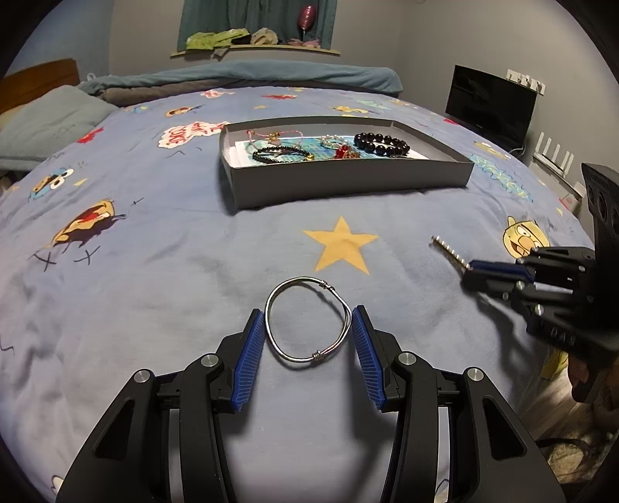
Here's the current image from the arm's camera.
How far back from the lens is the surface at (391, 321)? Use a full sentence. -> The surface at (391, 321) lies at roughly 13.4 cm from the camera.
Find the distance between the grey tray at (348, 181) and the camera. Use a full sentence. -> Seen from the camera, the grey tray at (348, 181) lies at a depth of 19.9 cm.
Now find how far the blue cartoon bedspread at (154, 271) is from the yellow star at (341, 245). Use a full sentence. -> The direct distance between the yellow star at (341, 245) and the blue cartoon bedspread at (154, 271) works out to 12.6 cm.
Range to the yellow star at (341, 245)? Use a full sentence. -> From the lens, the yellow star at (341, 245) is about 16.4 cm away.
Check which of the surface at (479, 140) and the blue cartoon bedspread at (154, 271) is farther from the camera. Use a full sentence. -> Comparing how far the surface at (479, 140) and the blue cartoon bedspread at (154, 271) are from the camera, the farther is the surface at (479, 140).
